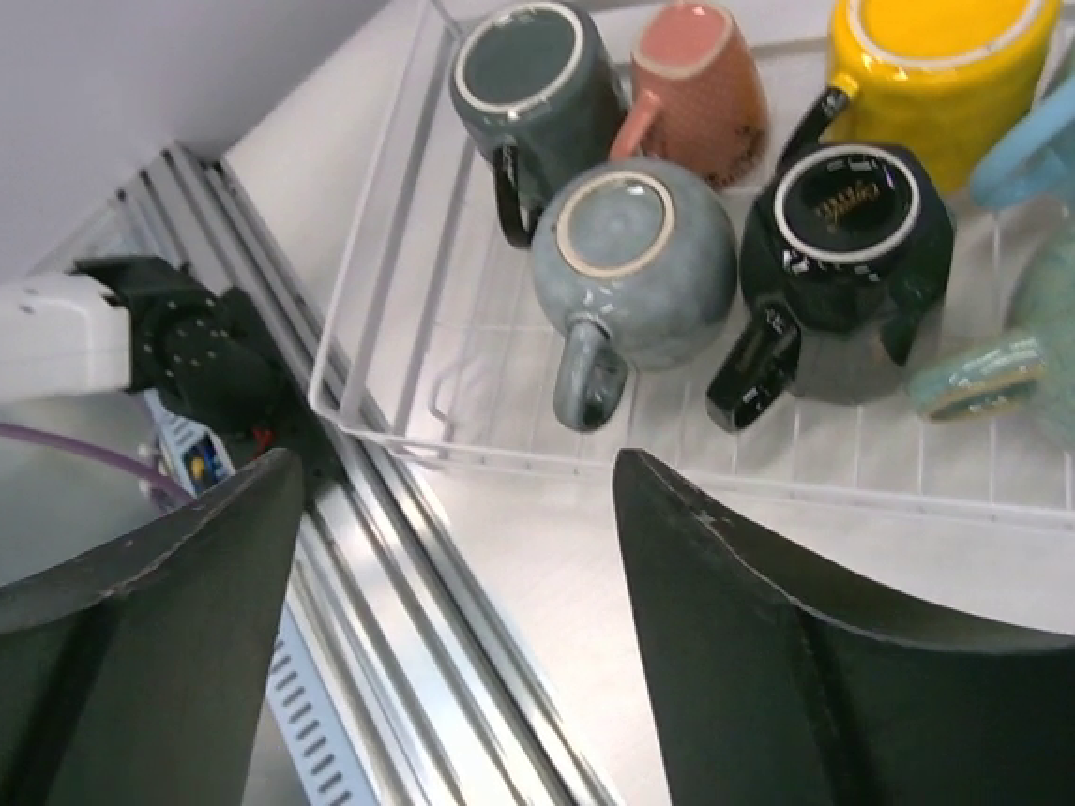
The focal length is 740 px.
### Check whether the width of the black mug at pixel (847, 238) is under 3.1 cm.
(A) Yes (B) No
B

### Distance, the yellow mug at pixel (944, 23) to the light blue mug at pixel (1030, 164)?
(A) 13 cm (B) 7 cm (C) 22 cm
B

### How far away from the viewer does the black mug at pixel (847, 238) sit?
(A) 54 cm (B) 26 cm (C) 12 cm
B

